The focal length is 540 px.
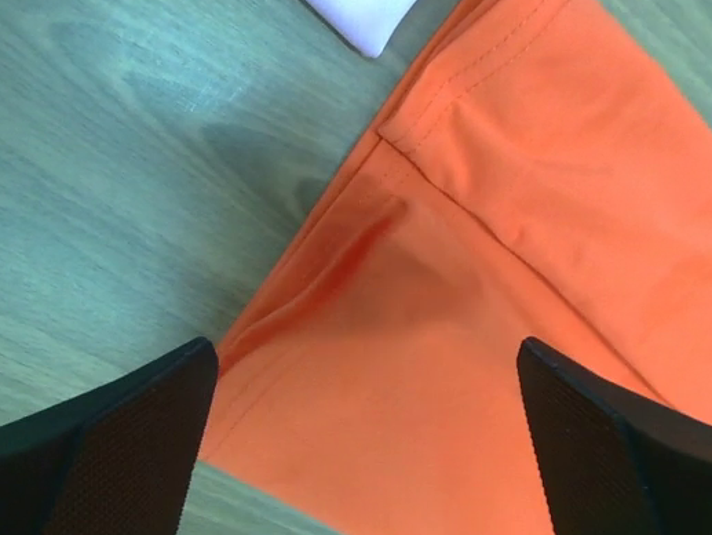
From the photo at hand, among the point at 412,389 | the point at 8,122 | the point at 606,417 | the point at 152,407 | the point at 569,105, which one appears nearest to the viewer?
the point at 606,417

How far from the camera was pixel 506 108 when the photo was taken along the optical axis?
18.9 cm

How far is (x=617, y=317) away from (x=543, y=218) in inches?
2.38

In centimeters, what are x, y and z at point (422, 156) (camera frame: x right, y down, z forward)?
(2.4, -4.0, 19.4)

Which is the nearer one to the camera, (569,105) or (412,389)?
(569,105)

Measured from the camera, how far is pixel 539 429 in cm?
12.9

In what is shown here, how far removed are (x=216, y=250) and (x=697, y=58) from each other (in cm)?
20.0

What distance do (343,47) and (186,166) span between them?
66 millimetres

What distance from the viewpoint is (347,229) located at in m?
0.20

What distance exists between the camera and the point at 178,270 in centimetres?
19.1

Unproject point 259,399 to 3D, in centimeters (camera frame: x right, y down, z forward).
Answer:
(-3.7, 5.0, 20.7)

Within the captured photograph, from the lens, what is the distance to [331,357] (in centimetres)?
20.9

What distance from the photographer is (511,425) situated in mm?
231

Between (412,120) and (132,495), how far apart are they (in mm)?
140

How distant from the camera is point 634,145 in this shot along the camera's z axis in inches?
8.15

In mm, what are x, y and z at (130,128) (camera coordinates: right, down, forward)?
(-72, -44, 178)

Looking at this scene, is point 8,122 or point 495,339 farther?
point 495,339

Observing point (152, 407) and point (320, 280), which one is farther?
point (320, 280)

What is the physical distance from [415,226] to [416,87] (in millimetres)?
49

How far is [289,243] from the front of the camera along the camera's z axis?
0.20 metres

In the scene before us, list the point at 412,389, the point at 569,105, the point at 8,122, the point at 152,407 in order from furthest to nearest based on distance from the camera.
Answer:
1. the point at 412,389
2. the point at 569,105
3. the point at 8,122
4. the point at 152,407

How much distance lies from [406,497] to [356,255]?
11.0cm

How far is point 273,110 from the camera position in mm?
184
